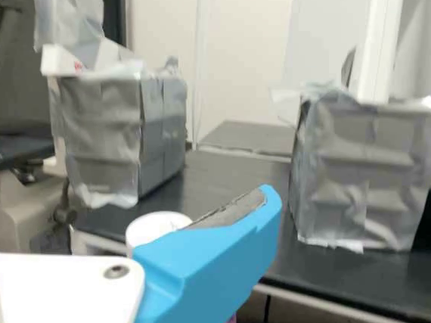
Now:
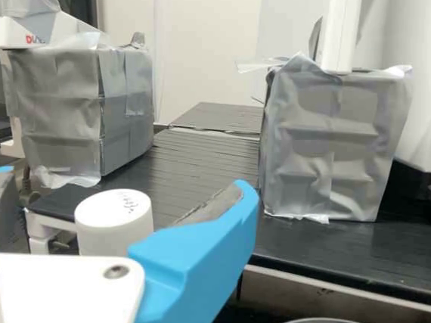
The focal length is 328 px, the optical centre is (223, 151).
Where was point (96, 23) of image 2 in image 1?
[125, 43]
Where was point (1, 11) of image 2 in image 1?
[53, 40]
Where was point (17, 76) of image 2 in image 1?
[64, 100]
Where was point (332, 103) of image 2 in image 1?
[368, 132]
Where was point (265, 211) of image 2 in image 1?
[298, 236]
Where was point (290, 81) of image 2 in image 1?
[327, 111]
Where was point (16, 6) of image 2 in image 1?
[67, 35]
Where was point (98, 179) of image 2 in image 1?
[136, 200]
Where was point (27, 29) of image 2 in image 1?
[76, 56]
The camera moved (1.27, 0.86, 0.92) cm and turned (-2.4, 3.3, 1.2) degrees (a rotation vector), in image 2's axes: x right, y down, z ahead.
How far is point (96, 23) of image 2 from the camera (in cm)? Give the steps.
Same point in image 1: (125, 43)
Lens distortion: small
With the camera's turn undone = (125, 43) rotated by (2.4, -3.3, -1.2) degrees = (100, 28)
Disparity in y = 28 - 23 = 5 px, too small to triangulate
Depth by eye ≈ 113.7 cm
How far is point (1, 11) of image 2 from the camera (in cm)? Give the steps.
Same point in image 1: (53, 40)
Lens distortion: small
With the camera's turn undone = (53, 40) rotated by (2.4, -3.3, -1.2) degrees = (23, 24)
Disparity in x = 23 - 1 = 22 px
Pixels from centre = 23 - 223 = -200 px
Depth = (focal length × move right - pixels from centre × move ahead) / disparity = (328 × 1.27 - (-200) × 0.92) / 22 = (416.56 - (-184)) / 22 = 600.56 / 22 = 27.3 cm
